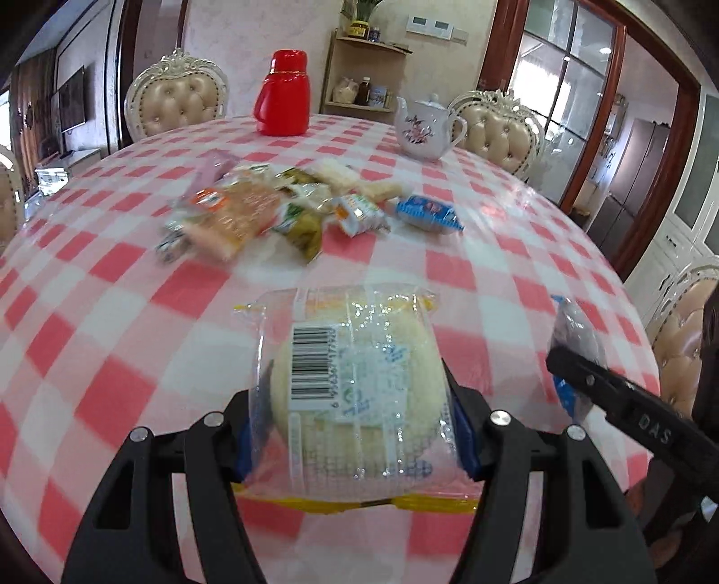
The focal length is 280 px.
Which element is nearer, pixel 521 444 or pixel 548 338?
pixel 521 444

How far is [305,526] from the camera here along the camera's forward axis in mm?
100

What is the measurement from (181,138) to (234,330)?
708mm

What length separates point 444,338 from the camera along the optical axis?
209 mm

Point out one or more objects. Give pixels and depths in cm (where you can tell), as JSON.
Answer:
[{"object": "red flask", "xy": [282, 94], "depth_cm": 50.8}, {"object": "checked tablecloth", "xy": [516, 279], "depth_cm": 29.3}, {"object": "clear wrapper", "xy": [354, 386]}, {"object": "flowered white teapot", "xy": [425, 128], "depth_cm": 52.9}]

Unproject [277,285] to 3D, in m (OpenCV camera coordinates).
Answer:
(-0.066, -0.008, 0.219)

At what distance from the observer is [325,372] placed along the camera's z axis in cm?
7.9

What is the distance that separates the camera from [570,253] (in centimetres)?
40.1

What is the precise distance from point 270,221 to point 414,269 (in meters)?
0.15

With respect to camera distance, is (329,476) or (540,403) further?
(540,403)

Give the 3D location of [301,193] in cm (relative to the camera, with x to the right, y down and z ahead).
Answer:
(-6.7, -11.9, 30.3)

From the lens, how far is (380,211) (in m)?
0.29

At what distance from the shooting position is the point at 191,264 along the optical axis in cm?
21.9

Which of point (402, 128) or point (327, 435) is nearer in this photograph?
point (327, 435)

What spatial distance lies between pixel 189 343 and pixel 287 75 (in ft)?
2.12

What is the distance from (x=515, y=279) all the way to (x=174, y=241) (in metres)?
0.37

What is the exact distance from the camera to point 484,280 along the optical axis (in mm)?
277

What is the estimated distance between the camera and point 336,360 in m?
0.08
